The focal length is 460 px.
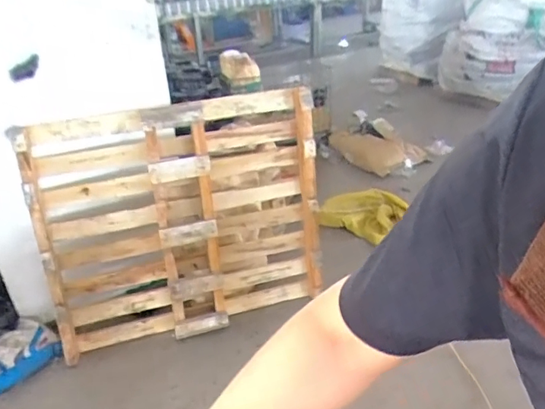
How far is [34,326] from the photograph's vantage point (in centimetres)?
178.7

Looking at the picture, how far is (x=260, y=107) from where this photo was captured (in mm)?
1695

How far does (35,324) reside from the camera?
5.893 ft

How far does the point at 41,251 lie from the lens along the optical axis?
1614mm

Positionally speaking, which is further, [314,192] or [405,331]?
[314,192]

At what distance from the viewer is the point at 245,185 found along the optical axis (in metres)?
1.85

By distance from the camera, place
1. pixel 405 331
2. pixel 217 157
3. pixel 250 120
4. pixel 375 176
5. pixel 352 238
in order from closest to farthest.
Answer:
1. pixel 405 331
2. pixel 217 157
3. pixel 250 120
4. pixel 352 238
5. pixel 375 176

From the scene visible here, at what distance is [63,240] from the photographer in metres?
1.73

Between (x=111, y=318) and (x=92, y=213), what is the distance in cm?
44.5

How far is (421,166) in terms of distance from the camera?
9.090 ft

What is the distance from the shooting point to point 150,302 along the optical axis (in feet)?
6.13

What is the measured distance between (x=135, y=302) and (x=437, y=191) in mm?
1721

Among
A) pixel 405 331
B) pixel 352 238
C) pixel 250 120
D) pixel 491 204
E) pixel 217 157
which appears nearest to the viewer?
pixel 491 204

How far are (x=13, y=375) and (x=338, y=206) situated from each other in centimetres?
164.0

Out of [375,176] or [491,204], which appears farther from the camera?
[375,176]

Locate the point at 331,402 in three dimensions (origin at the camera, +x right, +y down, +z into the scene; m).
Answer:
(0.055, 0.185, 0.431)

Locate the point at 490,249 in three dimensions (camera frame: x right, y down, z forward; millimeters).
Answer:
(128, 26, 272)

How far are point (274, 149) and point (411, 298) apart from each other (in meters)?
1.51

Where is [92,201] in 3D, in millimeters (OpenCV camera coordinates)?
(-669, -12, 1710)

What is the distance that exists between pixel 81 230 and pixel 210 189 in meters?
0.52

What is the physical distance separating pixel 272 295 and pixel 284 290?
57 millimetres

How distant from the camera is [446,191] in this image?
0.30 m

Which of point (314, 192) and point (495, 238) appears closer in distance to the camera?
point (495, 238)
